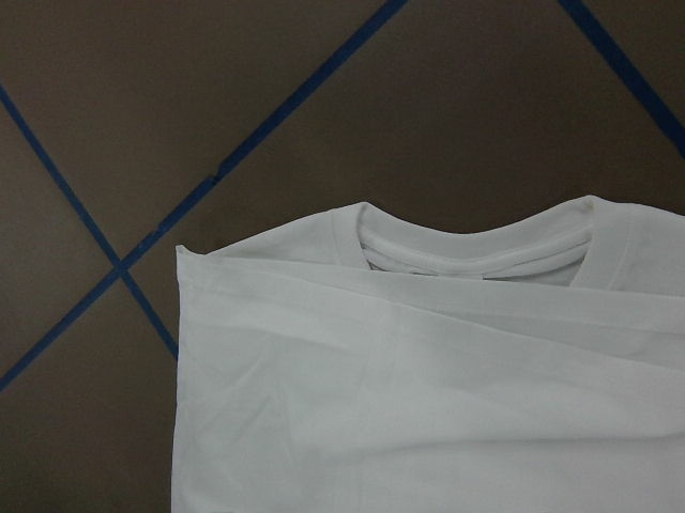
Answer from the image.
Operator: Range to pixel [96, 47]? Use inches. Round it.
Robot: Around 16 inches
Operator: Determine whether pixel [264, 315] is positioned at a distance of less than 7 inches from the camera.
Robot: Nope
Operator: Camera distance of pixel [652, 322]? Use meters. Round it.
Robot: Around 0.30 meters
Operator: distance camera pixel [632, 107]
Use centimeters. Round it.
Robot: Around 29 centimeters
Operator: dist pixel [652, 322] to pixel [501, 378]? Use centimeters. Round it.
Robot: Around 10 centimeters
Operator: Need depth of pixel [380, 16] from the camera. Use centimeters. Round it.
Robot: Around 33 centimeters
